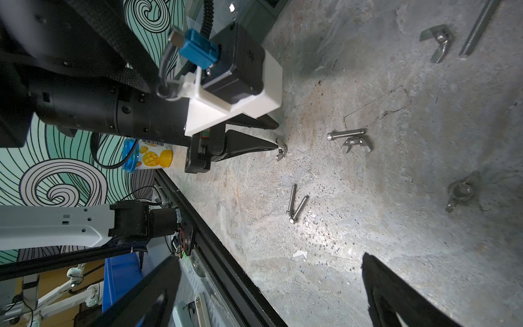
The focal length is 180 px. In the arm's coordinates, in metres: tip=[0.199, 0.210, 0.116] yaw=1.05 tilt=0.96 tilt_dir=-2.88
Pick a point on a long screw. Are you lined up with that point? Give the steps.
Long screw: pixel (478, 28)
Spot straight below the gripper: (352, 234)
Gap right in the picture ~ 0.096 m
Gap up in the picture ~ 0.140 m
Picture right, in the arm's axes = (cos(yaw), sin(yaw)) = (cos(1.05), sin(1.05)) = (0.498, 0.867)
Picture up, in the arm's axes = (-sin(yaw), cos(yaw)) = (-0.867, 0.498)
Move = gap right * picture right + gap up * picture up = 0.096 * (0.498, 0.867) + 0.140 * (-0.867, 0.498) = (-0.074, 0.153) m
Goal = tip + move = (0.199, 0.210) + (-0.074, 0.153) = (0.125, 0.363) m
Distance to move = sqrt((-0.074)**2 + 0.153**2) = 0.170 m
Lined up (within 0.02 m)? 0.170 >= 0.02, so no
